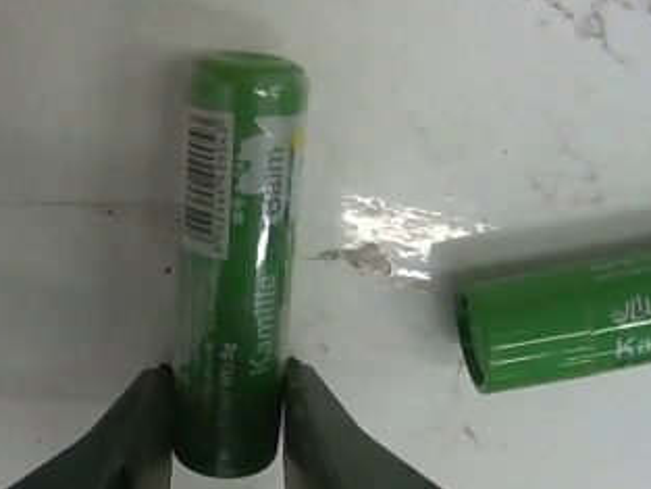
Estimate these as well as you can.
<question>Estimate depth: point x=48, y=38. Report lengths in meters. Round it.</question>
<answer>0.12 meters.</answer>
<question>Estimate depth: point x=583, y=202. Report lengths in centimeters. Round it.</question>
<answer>15 centimeters.</answer>
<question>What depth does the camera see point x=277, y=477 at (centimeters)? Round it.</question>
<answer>16 centimeters.</answer>
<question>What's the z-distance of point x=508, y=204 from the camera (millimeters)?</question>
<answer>144 millimeters.</answer>
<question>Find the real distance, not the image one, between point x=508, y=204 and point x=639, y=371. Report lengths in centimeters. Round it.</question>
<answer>4 centimeters.</answer>
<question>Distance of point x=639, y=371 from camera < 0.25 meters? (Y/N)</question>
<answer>Y.</answer>
